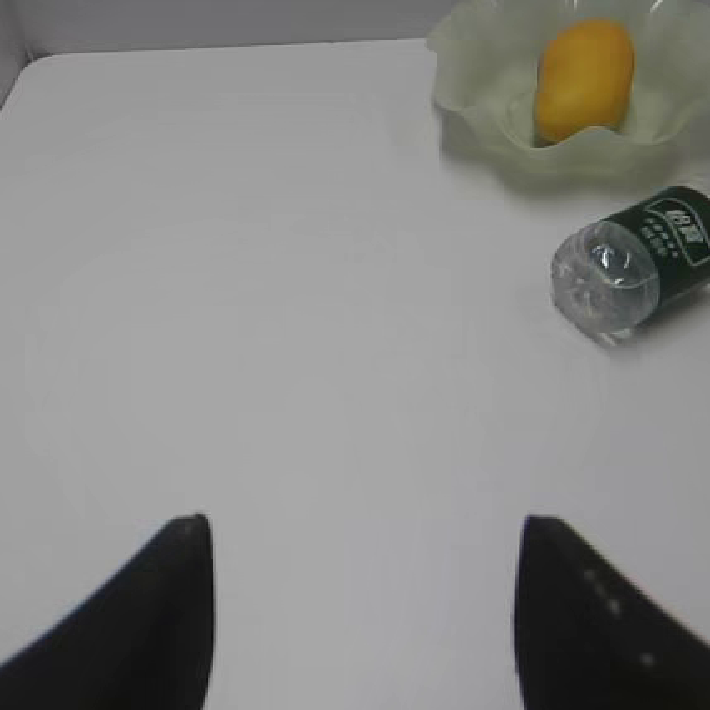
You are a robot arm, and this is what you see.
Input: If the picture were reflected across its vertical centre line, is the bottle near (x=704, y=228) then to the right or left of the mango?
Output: Left.
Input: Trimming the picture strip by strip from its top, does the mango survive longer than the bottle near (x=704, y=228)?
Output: No.
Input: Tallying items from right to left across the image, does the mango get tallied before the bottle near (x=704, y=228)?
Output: No.
